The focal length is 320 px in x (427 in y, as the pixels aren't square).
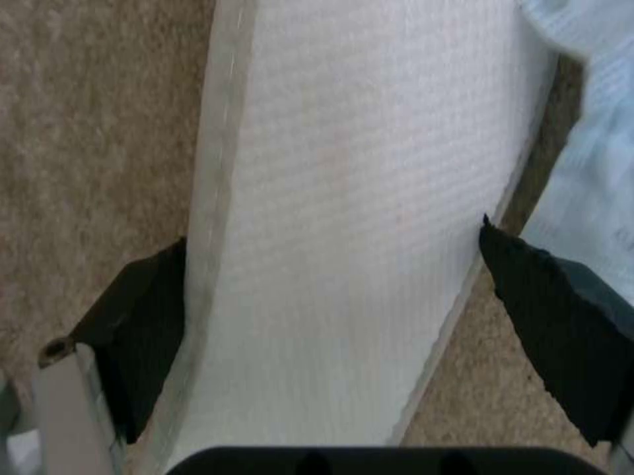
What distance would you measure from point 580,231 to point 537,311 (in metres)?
0.041

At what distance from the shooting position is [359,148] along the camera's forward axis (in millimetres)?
110

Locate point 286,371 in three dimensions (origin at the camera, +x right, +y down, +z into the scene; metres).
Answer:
(-0.012, 0.039, 0.127)

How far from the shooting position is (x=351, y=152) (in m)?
0.109

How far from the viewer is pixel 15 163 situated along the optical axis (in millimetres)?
137

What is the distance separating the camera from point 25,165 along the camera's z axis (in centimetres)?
13.7

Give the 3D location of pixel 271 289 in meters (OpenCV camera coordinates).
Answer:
(-0.017, 0.014, 0.118)

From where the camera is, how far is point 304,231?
0.114 metres

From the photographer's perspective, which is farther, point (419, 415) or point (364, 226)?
point (419, 415)

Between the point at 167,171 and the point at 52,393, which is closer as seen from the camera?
the point at 52,393

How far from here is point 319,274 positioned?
119 millimetres

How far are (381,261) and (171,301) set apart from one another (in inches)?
2.87

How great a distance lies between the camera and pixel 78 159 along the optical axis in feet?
0.449

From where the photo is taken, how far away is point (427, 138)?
0.374 feet

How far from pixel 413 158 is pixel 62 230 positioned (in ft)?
0.492

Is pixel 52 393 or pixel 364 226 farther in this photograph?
pixel 364 226

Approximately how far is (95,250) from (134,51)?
2.62 inches

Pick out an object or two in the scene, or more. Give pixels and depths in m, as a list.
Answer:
- light-blue cloth [594,165]: 0.111 m
